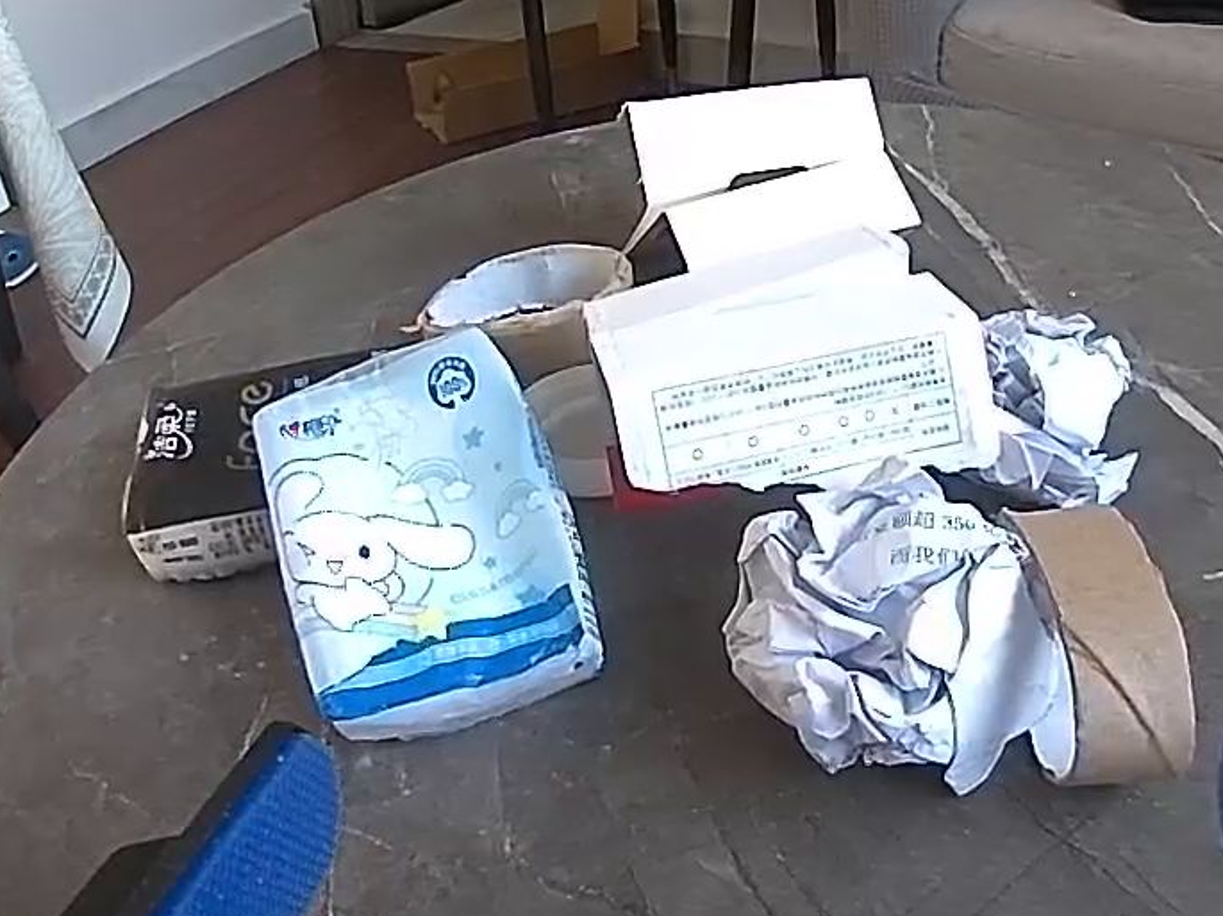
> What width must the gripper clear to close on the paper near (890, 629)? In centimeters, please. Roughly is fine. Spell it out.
five centimetres
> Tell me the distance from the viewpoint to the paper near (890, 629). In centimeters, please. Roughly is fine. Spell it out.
eighteen centimetres
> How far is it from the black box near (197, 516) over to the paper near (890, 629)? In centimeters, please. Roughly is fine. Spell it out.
fifteen centimetres
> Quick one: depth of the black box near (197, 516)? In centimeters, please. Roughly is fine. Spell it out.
twenty-two centimetres
